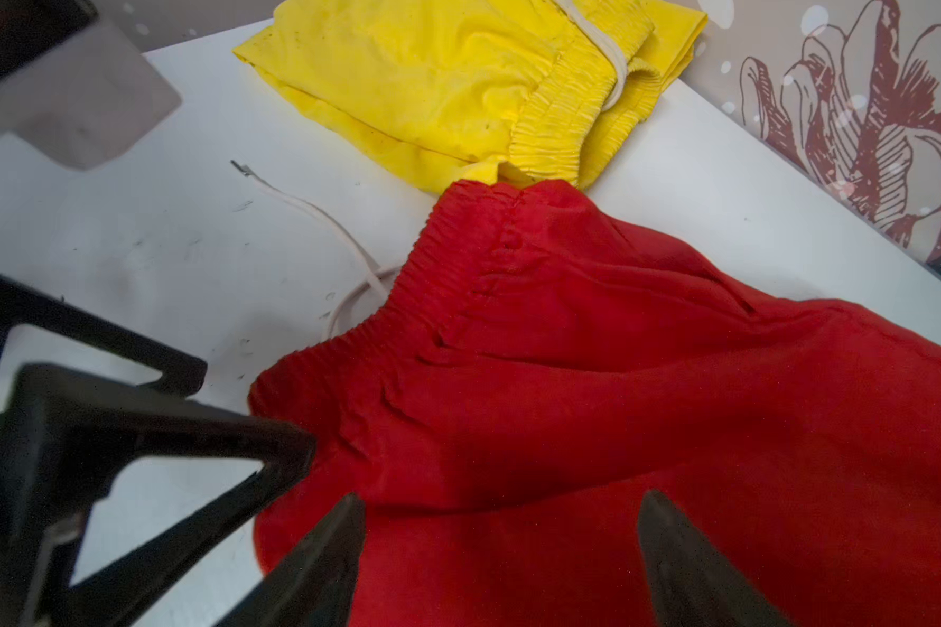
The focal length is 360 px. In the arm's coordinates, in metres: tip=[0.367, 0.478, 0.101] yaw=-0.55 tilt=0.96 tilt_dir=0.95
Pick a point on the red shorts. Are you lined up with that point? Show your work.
Red shorts: pixel (565, 370)
Spot straight below the gripper: (487, 508)
Offset right in the image ≈ 0.035 m
Offset up in the image ≈ 0.053 m
Image right, in the arm's axes = (cos(yaw), sin(yaw)) = (cos(-0.55), sin(-0.55)) = (0.853, -0.523)
Image up, in the arm's axes = (-sin(yaw), cos(yaw)) = (0.523, 0.853)
Move = offset right * image right + offset up * image up = 0.035 * (0.853, -0.523) + 0.053 * (0.523, 0.853) = (0.058, 0.027) m
New position = tip + move = (0.367, 0.478) + (0.058, 0.027) = (0.425, 0.505) m
Distance to move = sqrt(0.058^2 + 0.027^2) = 0.064 m
Lined up (within 0.02 m)? 0.064 >= 0.02, so no
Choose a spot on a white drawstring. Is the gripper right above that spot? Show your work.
White drawstring: pixel (611, 47)
Spot straight below the gripper: (487, 508)
Offset right in the image ≈ 0.085 m
Offset up in the image ≈ 0.282 m
Image right, in the arm's axes = (cos(yaw), sin(yaw)) = (cos(-0.55), sin(-0.55)) = (0.853, -0.523)
Image up, in the arm's axes = (-sin(yaw), cos(yaw)) = (0.523, 0.853)
Move = offset right * image right + offset up * image up = 0.085 * (0.853, -0.523) + 0.282 * (0.523, 0.853) = (0.220, 0.196) m
New position = tip + move = (0.367, 0.478) + (0.220, 0.196) = (0.587, 0.674) m
Distance to move = sqrt(0.220^2 + 0.196^2) = 0.295 m
Lined up (within 0.02 m)? 0.295 >= 0.02, so no
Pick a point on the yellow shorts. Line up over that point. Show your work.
Yellow shorts: pixel (463, 84)
Spot straight below the gripper: (487, 508)
Offset right in the image ≈ -0.021 m
Offset up in the image ≈ 0.233 m
Image right, in the arm's axes = (cos(yaw), sin(yaw)) = (cos(-0.55), sin(-0.55)) = (0.853, -0.523)
Image up, in the arm's axes = (-sin(yaw), cos(yaw)) = (0.523, 0.853)
Move = offset right * image right + offset up * image up = -0.021 * (0.853, -0.523) + 0.233 * (0.523, 0.853) = (0.104, 0.210) m
New position = tip + move = (0.367, 0.478) + (0.104, 0.210) = (0.471, 0.688) m
Distance to move = sqrt(0.104^2 + 0.210^2) = 0.234 m
Already lined up (within 0.02 m)? 0.234 >= 0.02, so no
